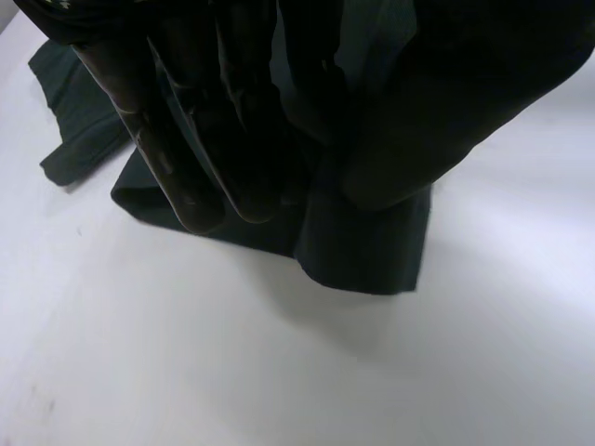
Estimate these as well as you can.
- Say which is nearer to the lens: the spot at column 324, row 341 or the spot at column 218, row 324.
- the spot at column 324, row 341
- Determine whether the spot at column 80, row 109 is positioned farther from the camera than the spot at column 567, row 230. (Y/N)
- Y
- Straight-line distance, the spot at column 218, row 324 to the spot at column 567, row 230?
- around 170mm
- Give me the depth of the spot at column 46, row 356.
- around 241mm
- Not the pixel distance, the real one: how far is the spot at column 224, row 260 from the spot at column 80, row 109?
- around 250mm
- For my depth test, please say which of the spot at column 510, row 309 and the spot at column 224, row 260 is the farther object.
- the spot at column 224, row 260
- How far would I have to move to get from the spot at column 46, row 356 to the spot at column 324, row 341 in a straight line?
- around 196mm
